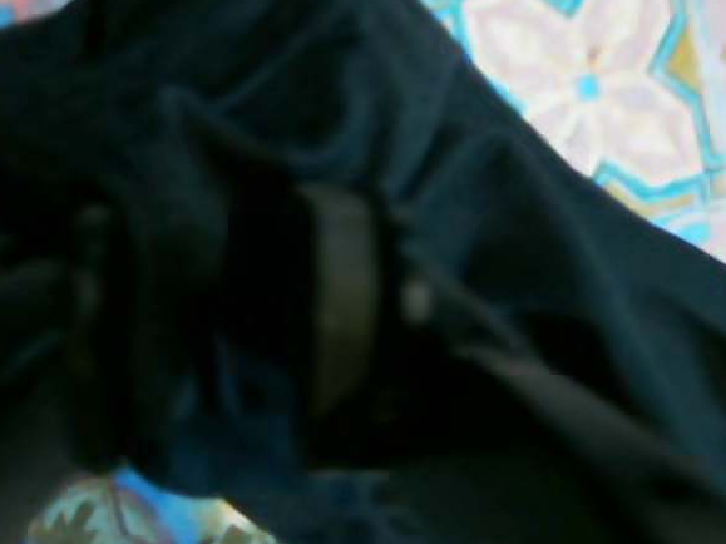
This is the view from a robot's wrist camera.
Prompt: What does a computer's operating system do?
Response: It manages the computer's hardware and lets other programs run.

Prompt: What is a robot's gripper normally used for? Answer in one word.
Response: Grasping

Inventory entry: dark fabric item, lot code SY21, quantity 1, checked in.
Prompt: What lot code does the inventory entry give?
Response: SY21

Prompt: distance between the spot at pixel (x=280, y=3) and the spot at pixel (x=678, y=3)? Reply in plain English.
Response: Approximately 127 millimeters.

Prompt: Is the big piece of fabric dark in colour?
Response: Yes, it's dark.

Prompt: Estimate the distance between the camera and the spot at pixel (x=678, y=3). Reply in plain English.
Response: Looks like 217 millimeters.

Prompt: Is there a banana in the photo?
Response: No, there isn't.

